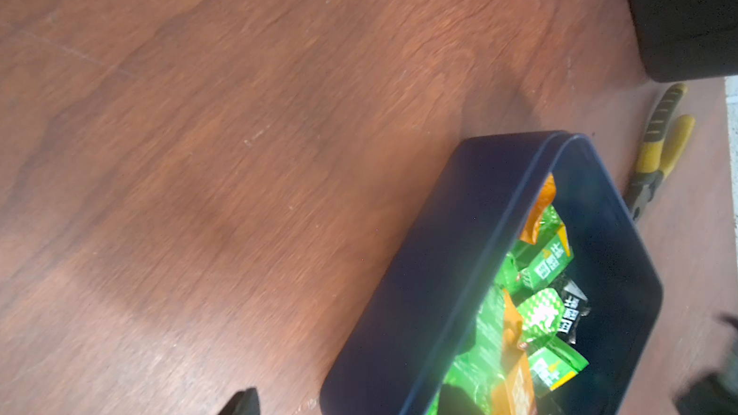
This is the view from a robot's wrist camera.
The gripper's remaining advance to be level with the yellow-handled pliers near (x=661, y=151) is 24.6 centimetres.
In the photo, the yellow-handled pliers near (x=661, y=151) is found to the right of the gripper.
